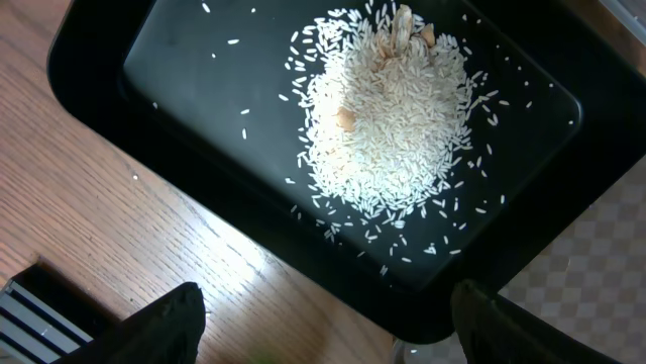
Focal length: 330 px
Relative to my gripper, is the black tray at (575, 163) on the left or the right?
Right
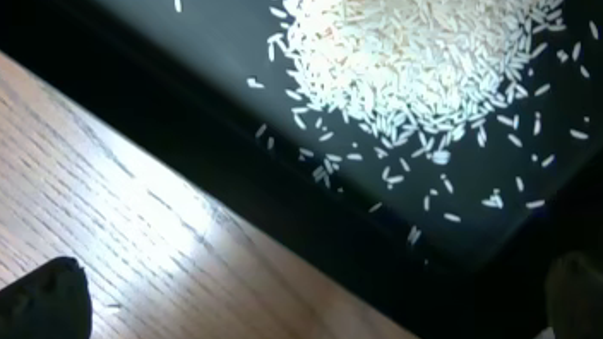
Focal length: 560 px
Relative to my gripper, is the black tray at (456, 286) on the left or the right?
Right
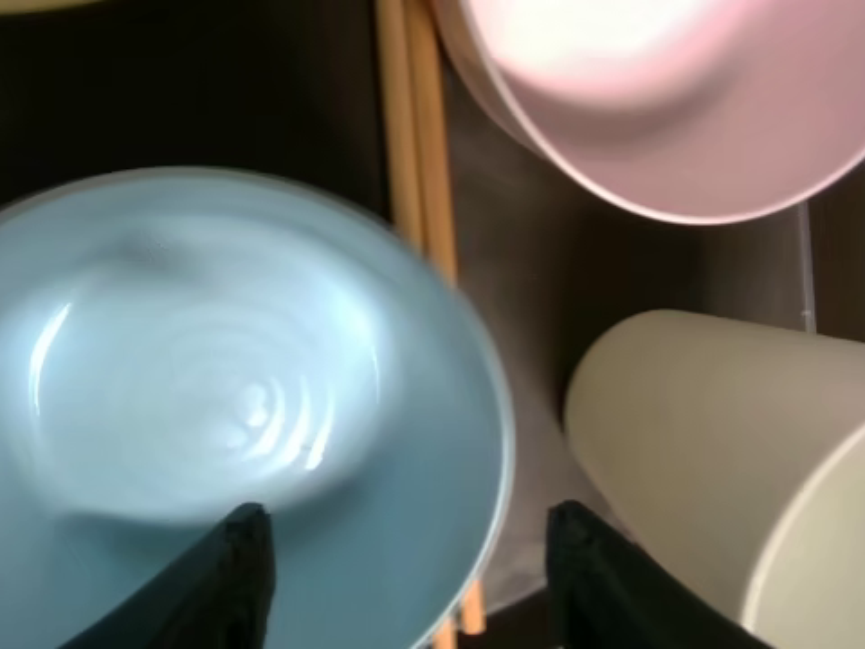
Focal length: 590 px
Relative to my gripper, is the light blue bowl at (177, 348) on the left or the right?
Left
